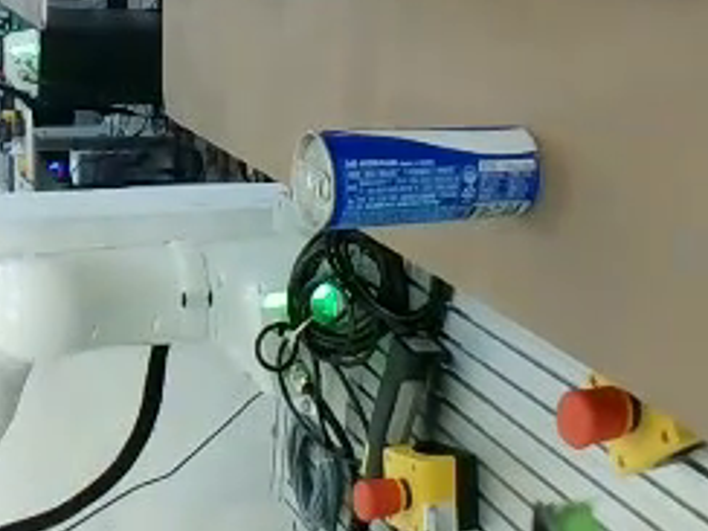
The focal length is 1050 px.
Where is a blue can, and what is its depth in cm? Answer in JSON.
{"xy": [416, 181], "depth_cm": 54.4}
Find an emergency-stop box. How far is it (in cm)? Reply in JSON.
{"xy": [604, 422], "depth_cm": 60.2}
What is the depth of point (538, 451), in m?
0.815
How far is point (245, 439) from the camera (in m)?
2.084
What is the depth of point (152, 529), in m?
2.059
